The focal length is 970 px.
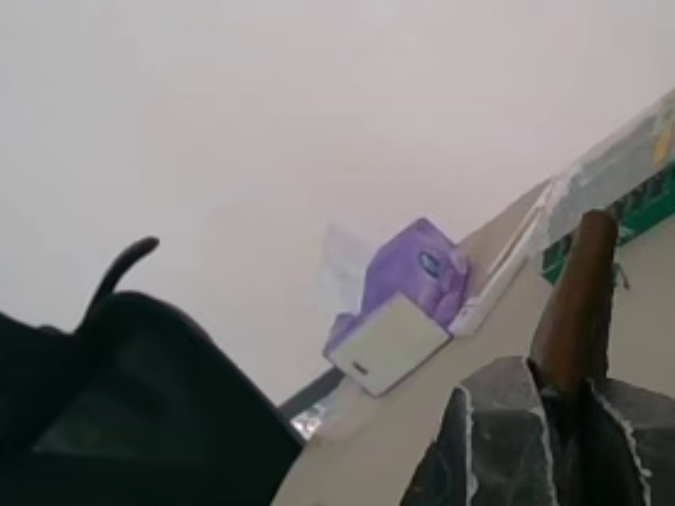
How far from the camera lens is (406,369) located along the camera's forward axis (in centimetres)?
77.8

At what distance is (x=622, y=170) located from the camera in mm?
620

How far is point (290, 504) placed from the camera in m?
0.803

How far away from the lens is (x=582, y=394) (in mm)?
88

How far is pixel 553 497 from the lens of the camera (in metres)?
0.066
